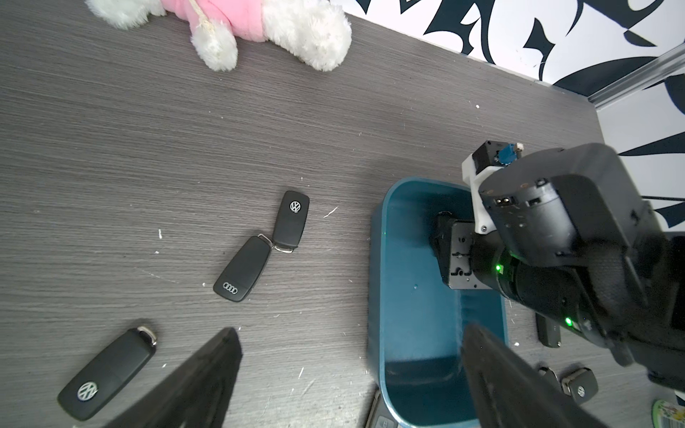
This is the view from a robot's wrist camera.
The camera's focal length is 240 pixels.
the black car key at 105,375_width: 3 cm
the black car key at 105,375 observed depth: 20 cm
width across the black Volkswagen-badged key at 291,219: 3 cm
